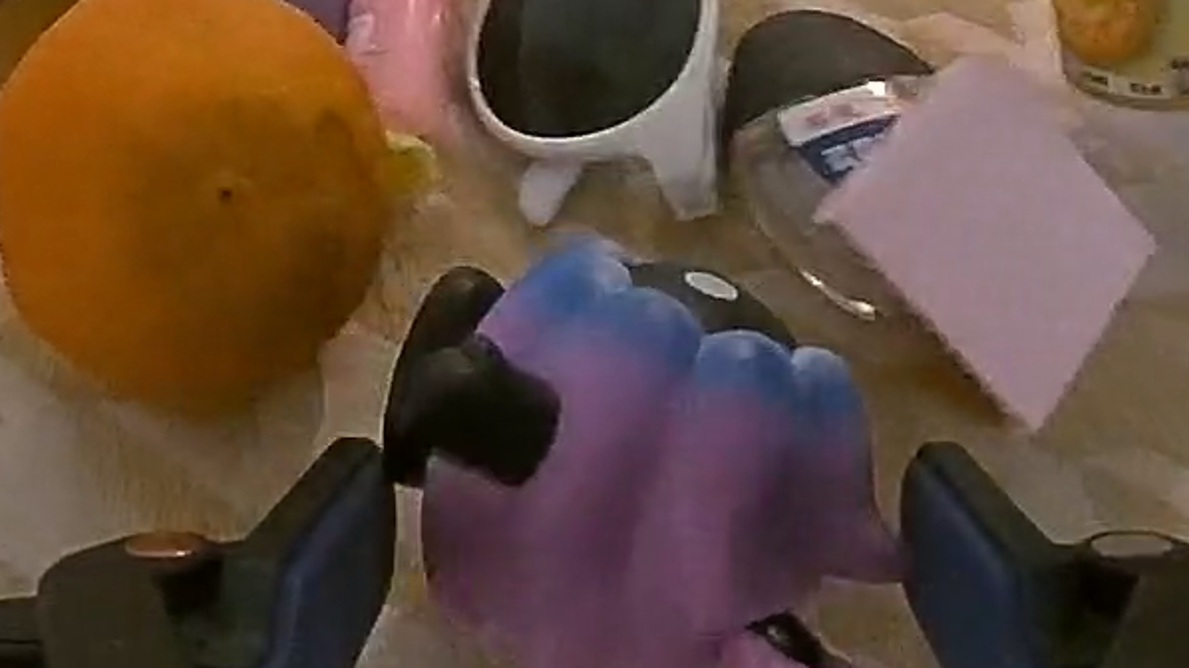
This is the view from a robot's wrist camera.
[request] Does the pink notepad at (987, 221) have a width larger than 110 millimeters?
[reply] No.
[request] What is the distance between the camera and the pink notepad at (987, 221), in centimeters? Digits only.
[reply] 20.4
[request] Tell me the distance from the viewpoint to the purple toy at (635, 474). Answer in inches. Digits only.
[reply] 5.2
